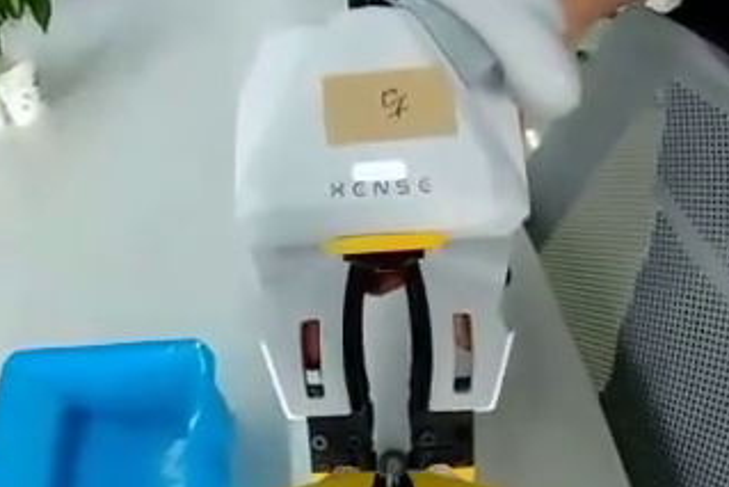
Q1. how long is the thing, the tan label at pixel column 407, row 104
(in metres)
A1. Around 0.024 metres

